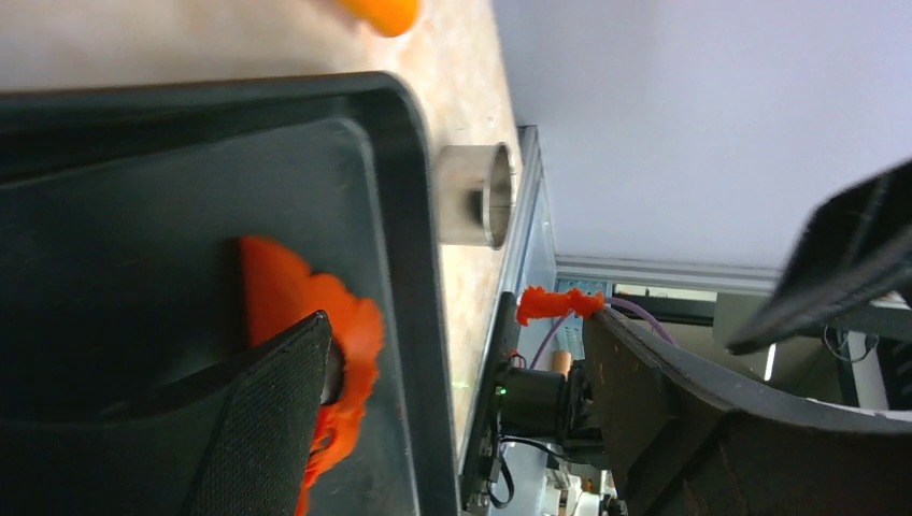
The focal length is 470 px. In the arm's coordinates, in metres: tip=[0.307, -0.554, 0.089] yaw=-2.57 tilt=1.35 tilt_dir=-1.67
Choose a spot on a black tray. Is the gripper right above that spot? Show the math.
Black tray: pixel (150, 172)
Going straight down, the gripper lands at: (299, 309)
Error right in the picture ≈ -0.060 m
Error up in the picture ≈ 0.040 m
Picture right, in the arm's axes = (cos(yaw), sin(yaw)) = (cos(-2.57), sin(-2.57)) = (-0.841, -0.541)
Picture up, in the arm's axes = (-sin(yaw), cos(yaw)) = (0.541, -0.841)
Move = error right · picture right + error up · picture up = -0.060 · (-0.841, -0.541) + 0.040 · (0.541, -0.841) = (0.072, -0.001) m
Target = tip + move = (0.307, -0.554) + (0.072, -0.001) = (0.379, -0.555) m
Distance to move = √(0.072² + (-0.001)²) = 0.072 m
Lined up (within 0.02 m)? 0.072 ≥ 0.02, so no
